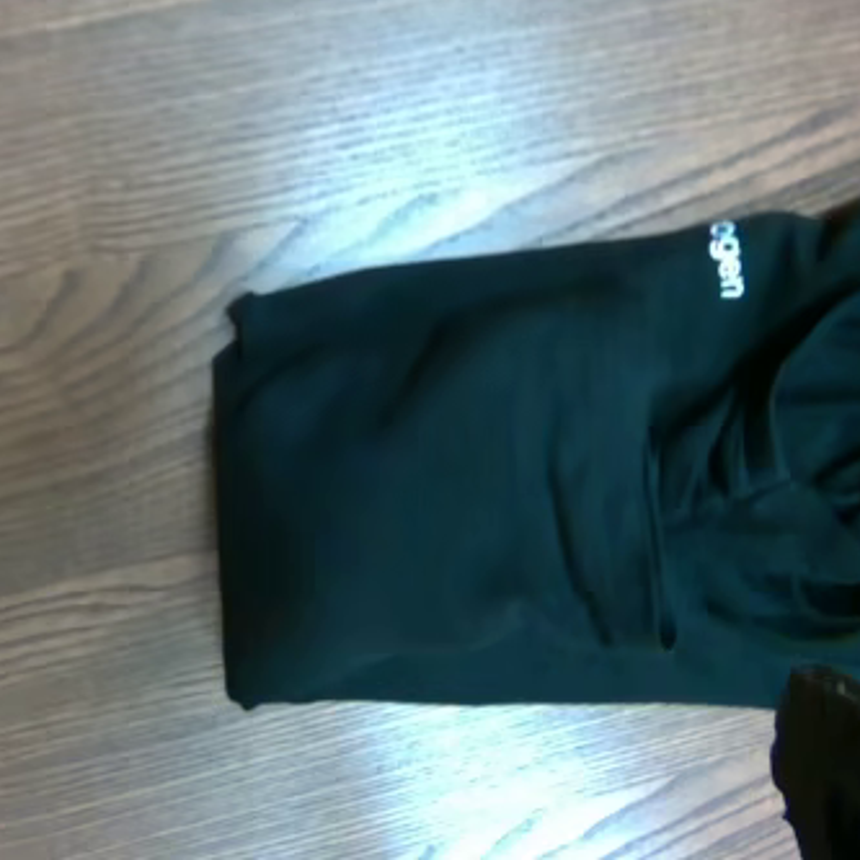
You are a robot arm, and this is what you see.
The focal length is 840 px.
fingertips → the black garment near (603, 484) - 235 mm
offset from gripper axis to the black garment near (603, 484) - 84 mm to the right, then 95 mm down
